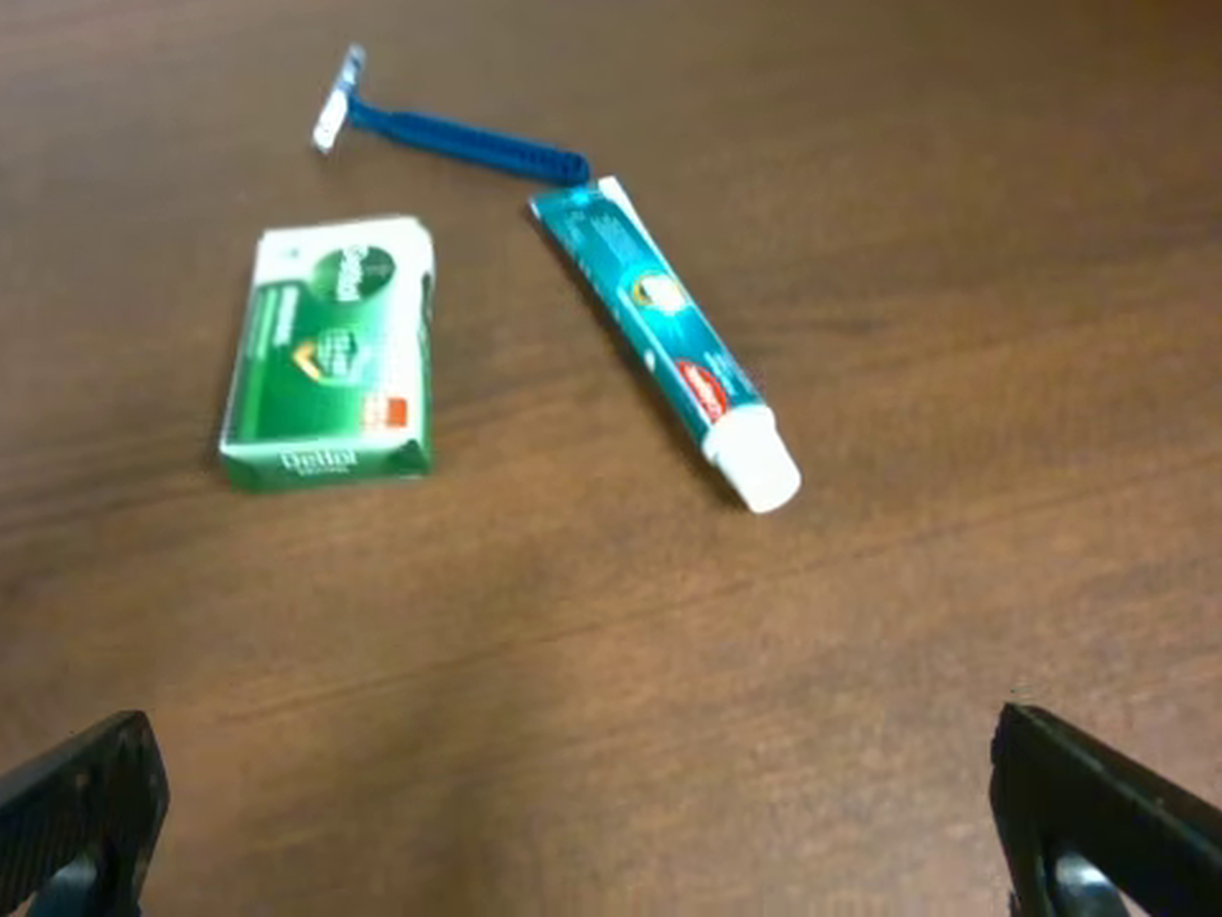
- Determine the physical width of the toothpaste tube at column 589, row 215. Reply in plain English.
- To grasp the toothpaste tube at column 589, row 215, the gripper must open about 2.4 cm.
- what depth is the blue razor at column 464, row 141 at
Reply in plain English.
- The camera sees the blue razor at column 464, row 141 at a depth of 32.5 cm.
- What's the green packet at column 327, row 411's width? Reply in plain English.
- The green packet at column 327, row 411 is approximately 5.5 cm in width.
